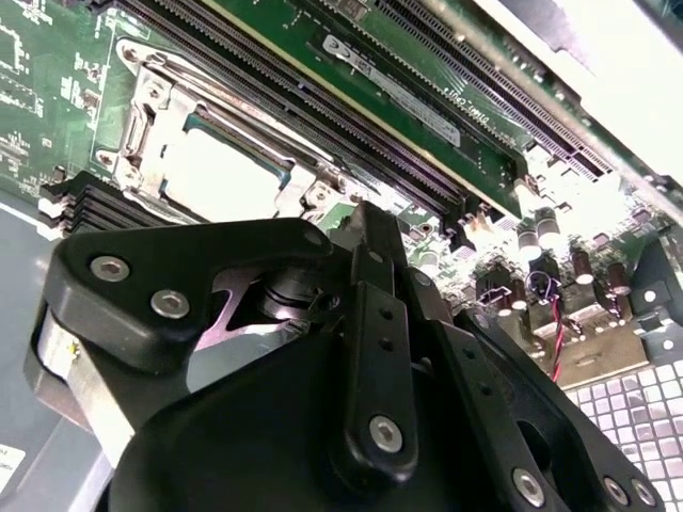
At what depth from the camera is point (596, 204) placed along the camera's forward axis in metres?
0.153

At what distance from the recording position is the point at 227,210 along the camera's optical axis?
0.594 ft

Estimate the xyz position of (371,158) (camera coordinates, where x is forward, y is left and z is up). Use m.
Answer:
(0.152, -0.011, 0.034)

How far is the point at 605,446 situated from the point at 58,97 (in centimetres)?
21.0

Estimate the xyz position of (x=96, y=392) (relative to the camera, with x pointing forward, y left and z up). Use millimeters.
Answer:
(70, 41, -23)

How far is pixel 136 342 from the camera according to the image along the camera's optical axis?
0.070 metres

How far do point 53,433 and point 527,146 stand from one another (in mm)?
220

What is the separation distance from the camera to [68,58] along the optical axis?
15.0 cm

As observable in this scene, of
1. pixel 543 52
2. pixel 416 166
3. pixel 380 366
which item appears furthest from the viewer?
pixel 416 166

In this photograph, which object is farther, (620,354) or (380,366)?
(620,354)

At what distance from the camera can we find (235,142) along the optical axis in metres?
0.158

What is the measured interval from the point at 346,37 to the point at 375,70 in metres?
0.013

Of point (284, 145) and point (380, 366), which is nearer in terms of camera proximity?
point (380, 366)

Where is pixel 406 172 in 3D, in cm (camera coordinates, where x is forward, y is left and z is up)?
(15.7, -2.4, 3.0)

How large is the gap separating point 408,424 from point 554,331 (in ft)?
0.469

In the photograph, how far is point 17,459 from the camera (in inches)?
6.63

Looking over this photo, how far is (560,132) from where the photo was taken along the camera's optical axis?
12.5cm

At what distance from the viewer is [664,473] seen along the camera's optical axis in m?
0.134

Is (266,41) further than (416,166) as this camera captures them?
No

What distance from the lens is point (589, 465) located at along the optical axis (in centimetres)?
8.2

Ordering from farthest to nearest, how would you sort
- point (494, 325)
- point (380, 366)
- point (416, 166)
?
point (416, 166)
point (494, 325)
point (380, 366)

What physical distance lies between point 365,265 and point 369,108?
41mm

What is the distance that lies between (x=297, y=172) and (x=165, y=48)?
60 mm
